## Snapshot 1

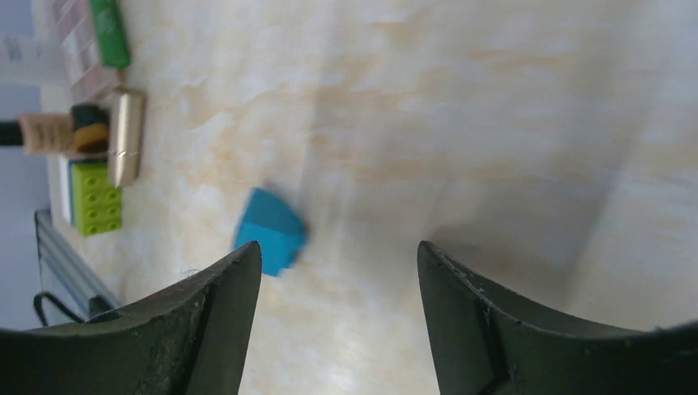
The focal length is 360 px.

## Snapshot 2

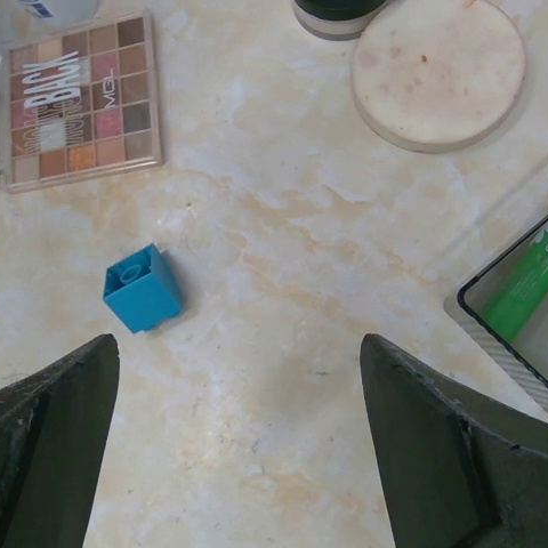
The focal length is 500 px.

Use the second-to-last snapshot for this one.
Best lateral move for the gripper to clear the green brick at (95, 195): right.
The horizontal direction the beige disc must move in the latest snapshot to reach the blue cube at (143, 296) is left.
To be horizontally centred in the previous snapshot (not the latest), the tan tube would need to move right.
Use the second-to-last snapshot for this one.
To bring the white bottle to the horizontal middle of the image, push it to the right.
